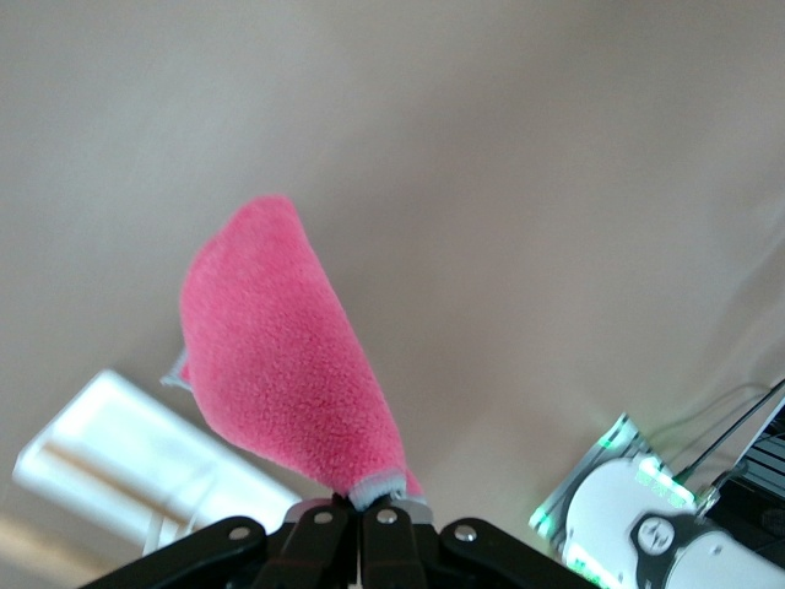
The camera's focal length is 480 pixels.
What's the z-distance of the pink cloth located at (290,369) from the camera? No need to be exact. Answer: 6 inches.
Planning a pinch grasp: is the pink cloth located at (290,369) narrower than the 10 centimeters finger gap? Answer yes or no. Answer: Yes.
